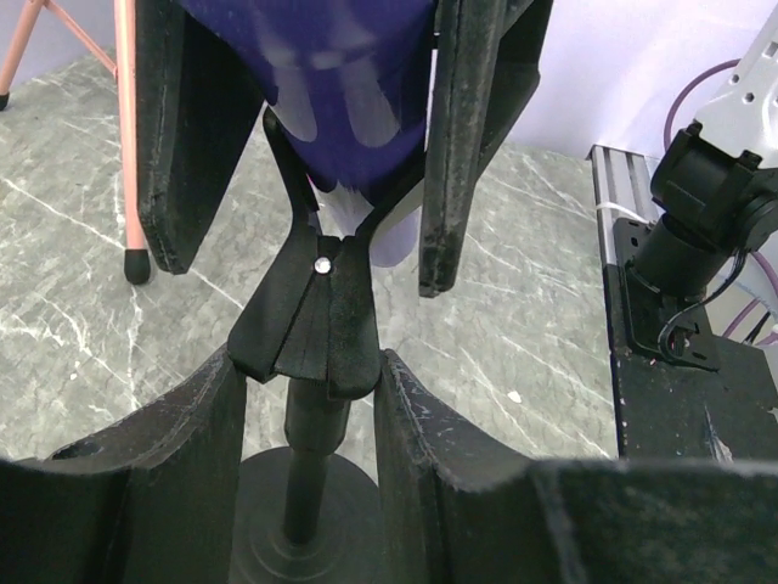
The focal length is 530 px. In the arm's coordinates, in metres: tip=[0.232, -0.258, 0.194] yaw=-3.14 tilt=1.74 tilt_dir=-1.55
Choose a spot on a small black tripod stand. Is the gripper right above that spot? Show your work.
Small black tripod stand: pixel (304, 333)
Where the gripper would land: (315, 356)
Offset right in the image ~ -0.003 m
Offset up in the image ~ -0.009 m, ignoring height (the point only appears above the landing spot because of the viewpoint)
Image right, in the arm's axes = (cos(yaw), sin(yaw)) = (cos(-3.14), sin(-3.14)) = (-1.000, -0.002)
Image up, in the arm's axes = (-sin(yaw), cos(yaw)) = (0.002, -1.000)
Move = offset right * image right + offset up * image up = -0.003 * (-1.000, -0.002) + (-0.009) * (0.002, -1.000) = (0.003, 0.009) m
Goal = tip + move = (0.232, -0.258) + (0.003, 0.009) = (0.235, -0.249) m
Length of the move = sqrt(0.003**2 + 0.009**2) = 0.009 m
Lined up (within 0.02 m)? 0.009 < 0.02, so yes
